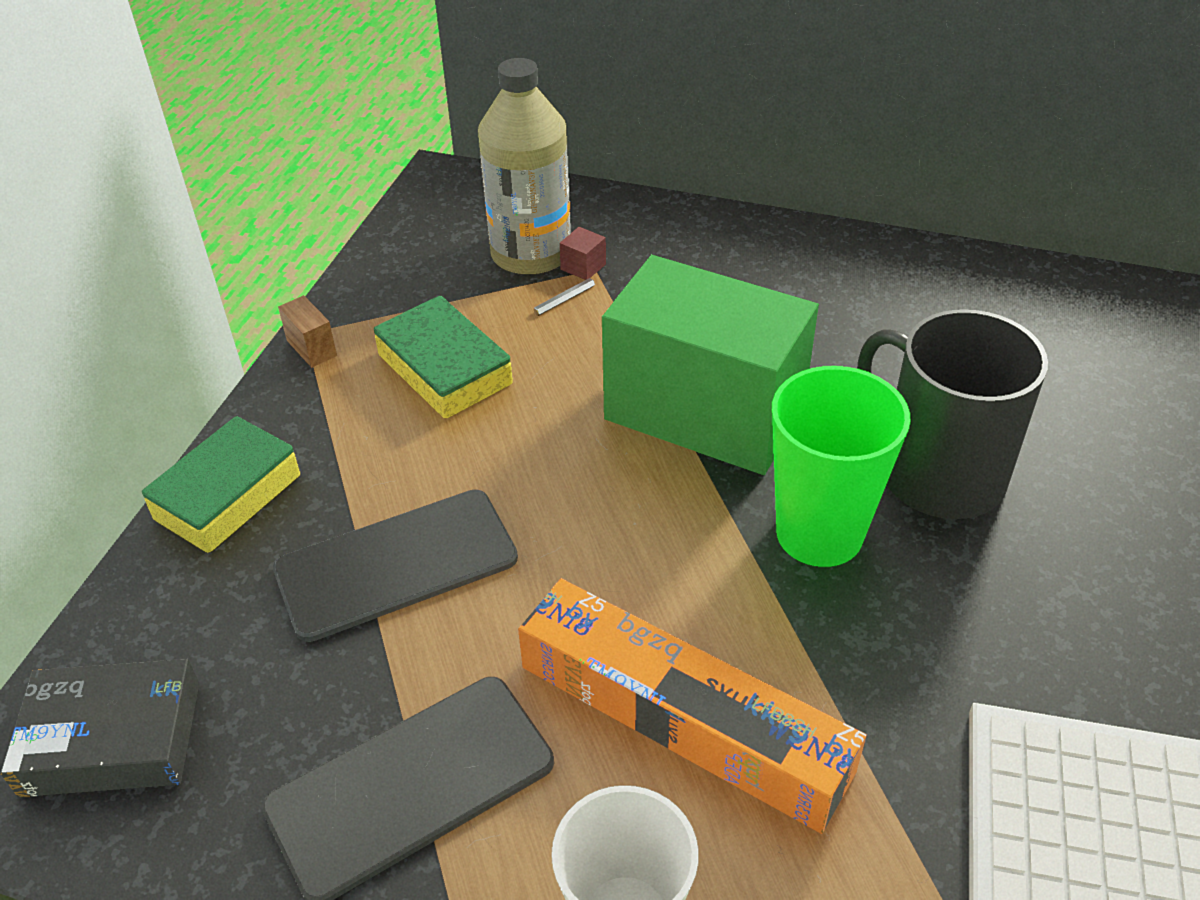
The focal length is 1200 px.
camera depth of the point at (822, 440): 31 inches
depth reading for the cube at (583, 253): 39 inches
estimated depth of the point at (457, 111): 48 inches
extra depth of the point at (95, 263) over the point at (563, 656): 19 inches
